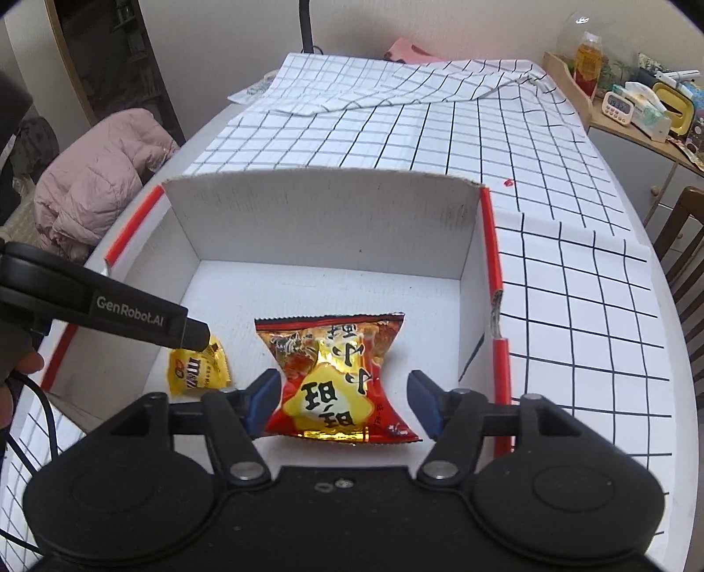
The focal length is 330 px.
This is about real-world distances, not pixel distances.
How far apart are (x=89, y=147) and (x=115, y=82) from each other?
2.76 m

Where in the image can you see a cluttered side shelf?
(637, 101)

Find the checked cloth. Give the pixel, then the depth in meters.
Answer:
(440, 123), 0.484 meters

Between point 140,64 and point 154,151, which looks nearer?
point 154,151

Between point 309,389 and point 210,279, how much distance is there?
0.20 m

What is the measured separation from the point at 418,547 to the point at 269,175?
25.4 centimetres

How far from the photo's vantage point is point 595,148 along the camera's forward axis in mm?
436

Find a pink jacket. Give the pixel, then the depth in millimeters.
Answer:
[97,175], 698 millimeters

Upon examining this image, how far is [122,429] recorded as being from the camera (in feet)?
0.22

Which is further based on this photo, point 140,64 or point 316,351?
point 140,64

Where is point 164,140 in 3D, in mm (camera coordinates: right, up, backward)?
(-589, 517, -853)

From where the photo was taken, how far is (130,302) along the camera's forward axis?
10.4 centimetres

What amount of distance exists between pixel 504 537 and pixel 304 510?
0.110 feet

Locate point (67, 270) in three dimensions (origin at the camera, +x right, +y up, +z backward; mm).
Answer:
(-92, 10, -78)

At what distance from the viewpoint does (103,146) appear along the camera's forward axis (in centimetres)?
72.5

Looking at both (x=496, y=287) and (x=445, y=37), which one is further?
(x=445, y=37)

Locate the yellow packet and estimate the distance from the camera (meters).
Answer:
[198,369], 0.232 meters

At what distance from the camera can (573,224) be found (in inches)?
12.92

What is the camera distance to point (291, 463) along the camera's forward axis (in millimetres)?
217

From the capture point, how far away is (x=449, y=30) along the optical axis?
24.98 inches

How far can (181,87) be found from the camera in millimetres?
905
